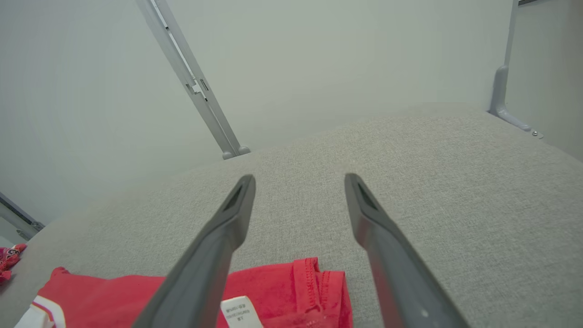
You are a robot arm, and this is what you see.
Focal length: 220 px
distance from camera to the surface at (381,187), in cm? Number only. 28.5
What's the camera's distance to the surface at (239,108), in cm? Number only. 77.0
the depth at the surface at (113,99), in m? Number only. 0.733
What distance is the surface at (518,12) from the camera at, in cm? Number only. 63.3
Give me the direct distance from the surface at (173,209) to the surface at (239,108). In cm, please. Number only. 46.7
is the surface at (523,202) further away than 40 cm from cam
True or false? False.
